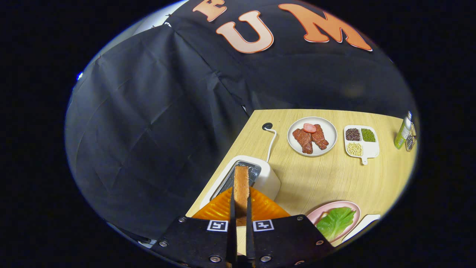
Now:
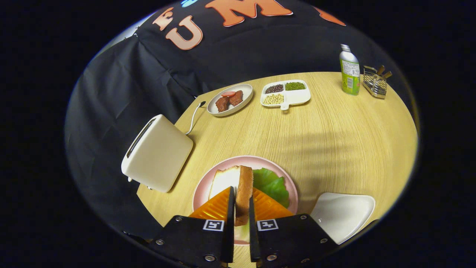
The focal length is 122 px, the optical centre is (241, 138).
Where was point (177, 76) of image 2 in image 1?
[226, 81]
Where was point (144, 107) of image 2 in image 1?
[187, 113]
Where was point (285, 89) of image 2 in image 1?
[362, 139]
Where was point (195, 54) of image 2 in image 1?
[255, 60]
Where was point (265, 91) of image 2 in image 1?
[346, 136]
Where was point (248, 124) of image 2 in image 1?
[335, 171]
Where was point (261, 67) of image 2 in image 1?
[330, 95]
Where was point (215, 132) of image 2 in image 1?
[303, 172]
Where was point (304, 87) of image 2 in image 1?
[375, 138]
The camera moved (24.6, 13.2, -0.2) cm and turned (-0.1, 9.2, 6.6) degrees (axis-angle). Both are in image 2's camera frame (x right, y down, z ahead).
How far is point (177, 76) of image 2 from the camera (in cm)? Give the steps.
Same point in image 1: (226, 81)
Lens distortion: too large to triangulate
Depth: about 82.7 cm
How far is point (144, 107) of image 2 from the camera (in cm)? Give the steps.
Same point in image 1: (187, 113)
Lens distortion: too large to triangulate
Depth: about 74.2 cm
